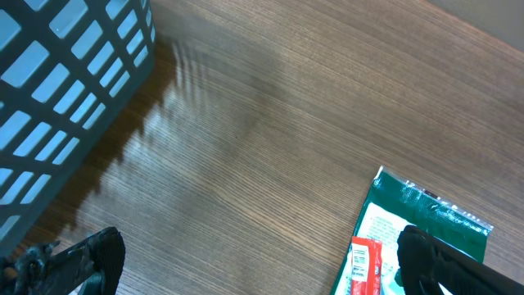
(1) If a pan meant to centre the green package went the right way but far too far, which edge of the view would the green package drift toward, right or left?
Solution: Left.
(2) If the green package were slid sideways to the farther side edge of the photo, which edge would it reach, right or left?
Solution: Left.
